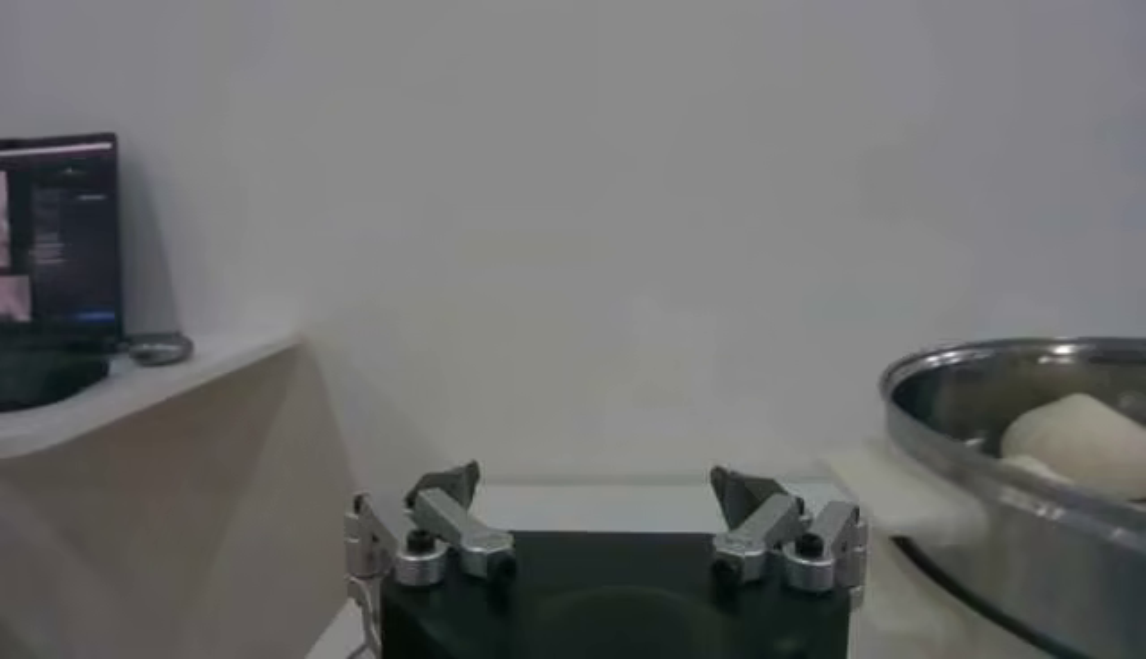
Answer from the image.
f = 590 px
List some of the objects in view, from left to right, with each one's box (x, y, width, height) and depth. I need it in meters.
1. black laptop: [0, 134, 124, 276]; 0.736 m
2. gray computer mouse: [127, 333, 68, 34]; 0.605 m
3. stainless steel pot: [881, 338, 265, 321]; 0.221 m
4. white bun: [1001, 394, 145, 106]; 0.351 m

